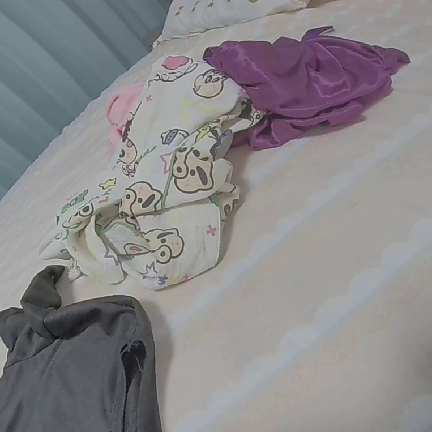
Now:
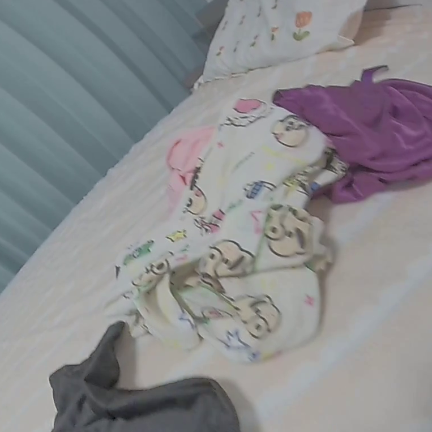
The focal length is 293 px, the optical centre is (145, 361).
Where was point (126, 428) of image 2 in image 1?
[61, 356]
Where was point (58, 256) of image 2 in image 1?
[11, 214]
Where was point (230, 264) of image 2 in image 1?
[143, 202]
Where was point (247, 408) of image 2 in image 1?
[159, 327]
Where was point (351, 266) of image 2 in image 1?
[257, 202]
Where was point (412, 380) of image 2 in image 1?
[298, 293]
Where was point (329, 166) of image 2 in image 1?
[246, 114]
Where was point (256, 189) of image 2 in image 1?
[171, 136]
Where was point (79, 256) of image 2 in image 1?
[31, 212]
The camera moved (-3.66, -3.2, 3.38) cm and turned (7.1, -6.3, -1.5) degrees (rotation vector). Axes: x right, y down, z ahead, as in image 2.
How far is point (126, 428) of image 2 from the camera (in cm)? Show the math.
In image 1: (61, 356)
Lens distortion: small
With the camera's turn undone = (61, 356) rotated by (-7.1, 6.3, 1.5) degrees = (94, 390)
Shift in y = 390 - 428 = -38 px
Pixels from centre = 390 - 361 = 29 px
Depth = (focal length × move down - pixels from centre × move ahead) / shift = (293 × (-3.2) - 29 × 3.38) / (-38) = (-937.6 - 98.02) / (-38) = -1035.62 / (-38) = 27.3 cm
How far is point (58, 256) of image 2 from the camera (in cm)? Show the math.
In image 1: (11, 214)
Lens distortion: too large to triangulate
Depth by eye ≈ 80.5 cm
